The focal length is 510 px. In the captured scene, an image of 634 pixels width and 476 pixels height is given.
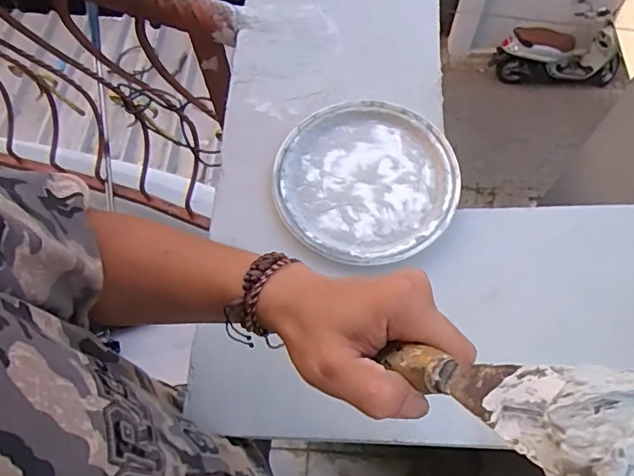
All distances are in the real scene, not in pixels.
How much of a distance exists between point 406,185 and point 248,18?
0.28 metres

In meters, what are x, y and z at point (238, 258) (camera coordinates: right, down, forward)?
(-0.052, 0.013, 0.338)

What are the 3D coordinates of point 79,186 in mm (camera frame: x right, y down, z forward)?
(-172, -37, 377)

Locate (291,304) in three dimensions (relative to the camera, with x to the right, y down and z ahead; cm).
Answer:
(-1.4, 3.7, 28.3)

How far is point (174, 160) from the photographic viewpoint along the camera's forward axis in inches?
107.85

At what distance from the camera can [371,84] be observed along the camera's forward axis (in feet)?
1.86

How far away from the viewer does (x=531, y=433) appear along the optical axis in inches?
6.98

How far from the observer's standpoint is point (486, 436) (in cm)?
39.9

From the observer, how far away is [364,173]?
506 mm

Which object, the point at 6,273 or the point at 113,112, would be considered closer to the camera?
the point at 6,273

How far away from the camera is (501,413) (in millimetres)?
192

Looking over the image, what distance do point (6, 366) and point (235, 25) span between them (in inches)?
19.01

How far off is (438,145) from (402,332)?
1.010 ft

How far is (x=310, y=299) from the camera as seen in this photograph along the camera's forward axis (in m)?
0.28

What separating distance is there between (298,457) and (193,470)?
39.50 inches

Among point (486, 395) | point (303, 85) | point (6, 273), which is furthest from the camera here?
point (303, 85)

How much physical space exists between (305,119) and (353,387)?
0.36 meters

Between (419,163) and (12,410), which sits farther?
(419,163)

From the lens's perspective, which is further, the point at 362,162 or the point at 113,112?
the point at 113,112

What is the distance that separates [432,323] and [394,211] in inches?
9.88

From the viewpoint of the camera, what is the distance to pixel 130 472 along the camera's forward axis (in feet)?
0.81

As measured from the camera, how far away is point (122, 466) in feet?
0.80

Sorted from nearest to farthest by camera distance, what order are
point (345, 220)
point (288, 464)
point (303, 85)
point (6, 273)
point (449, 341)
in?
1. point (449, 341)
2. point (6, 273)
3. point (345, 220)
4. point (303, 85)
5. point (288, 464)
